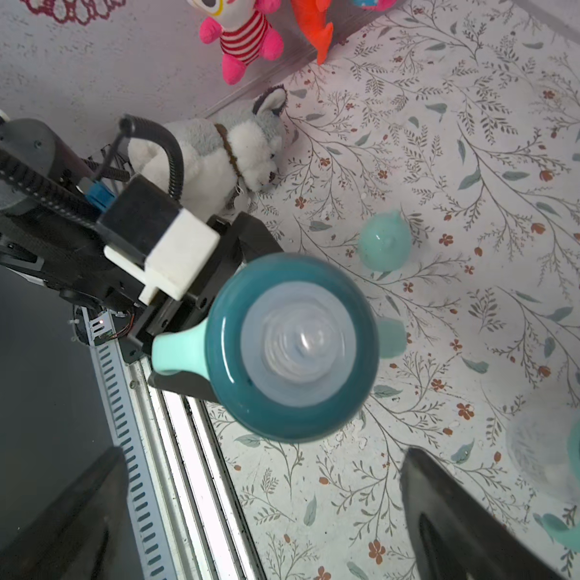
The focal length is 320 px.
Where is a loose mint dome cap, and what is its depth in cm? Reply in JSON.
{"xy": [385, 241], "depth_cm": 39.7}
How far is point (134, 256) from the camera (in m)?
0.15
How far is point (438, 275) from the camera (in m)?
0.42
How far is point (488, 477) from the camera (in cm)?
33.9
